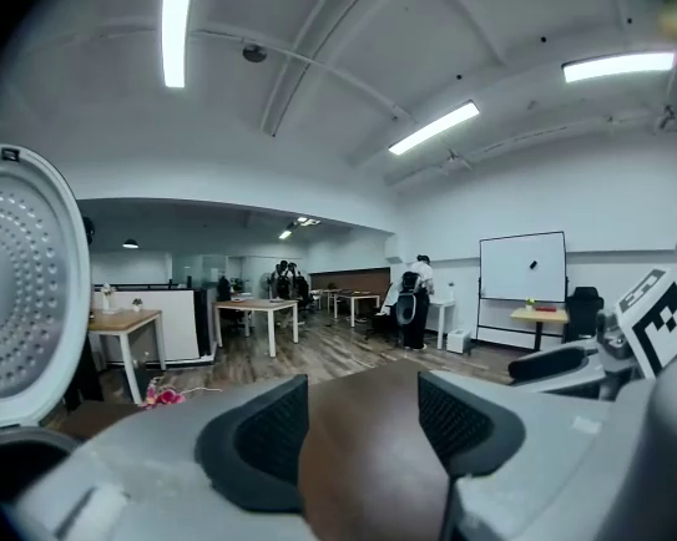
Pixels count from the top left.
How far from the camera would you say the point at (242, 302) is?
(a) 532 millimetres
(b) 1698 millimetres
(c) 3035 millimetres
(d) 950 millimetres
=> c
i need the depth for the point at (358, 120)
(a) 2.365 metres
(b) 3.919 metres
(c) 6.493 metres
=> a
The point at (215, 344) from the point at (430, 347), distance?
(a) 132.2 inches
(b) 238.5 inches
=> a
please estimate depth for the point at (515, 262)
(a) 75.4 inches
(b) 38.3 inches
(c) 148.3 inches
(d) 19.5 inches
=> a
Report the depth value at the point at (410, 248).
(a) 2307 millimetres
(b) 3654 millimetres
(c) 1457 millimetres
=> b
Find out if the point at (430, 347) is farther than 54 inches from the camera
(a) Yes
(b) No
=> a
